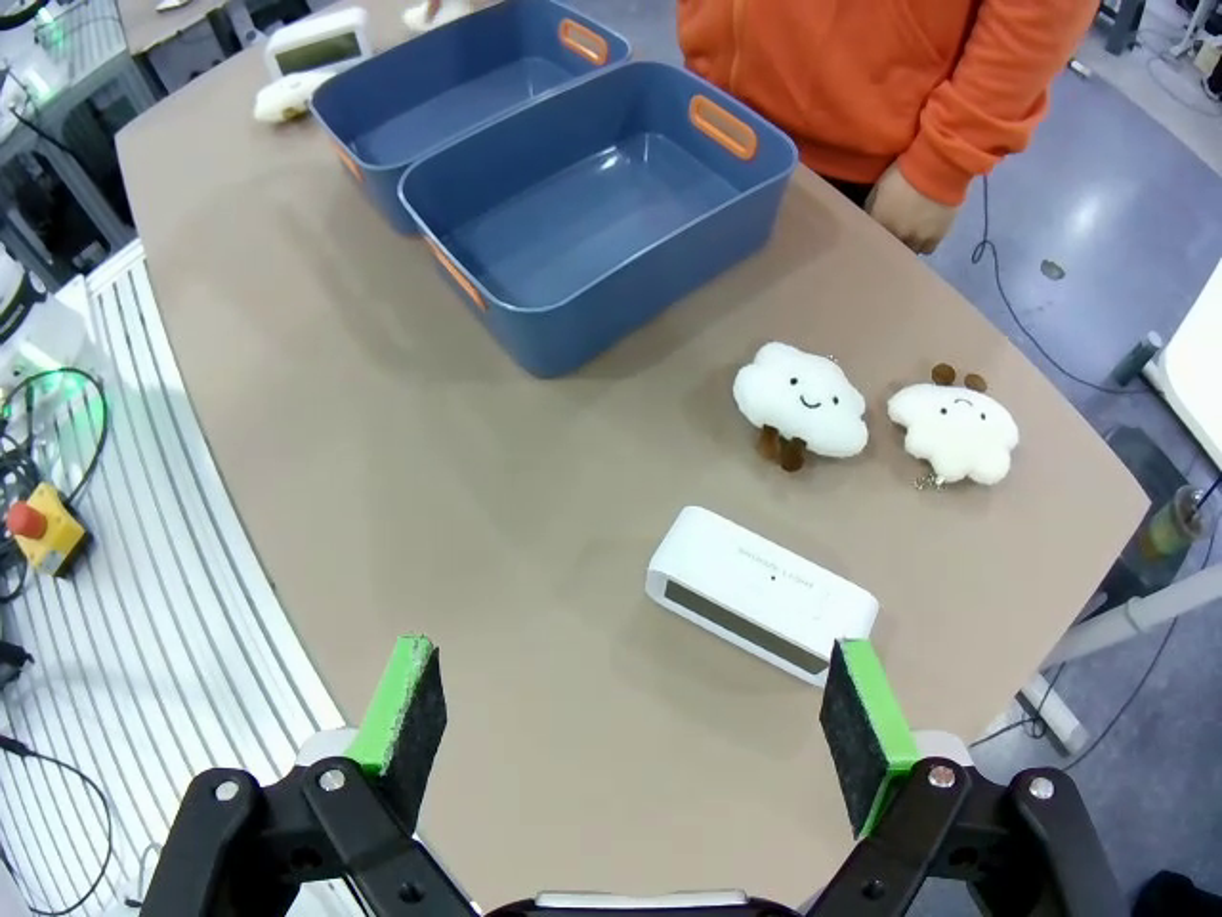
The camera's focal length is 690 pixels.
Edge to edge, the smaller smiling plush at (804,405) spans 7.3 centimetres.
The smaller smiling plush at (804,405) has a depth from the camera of 46.0 centimetres.
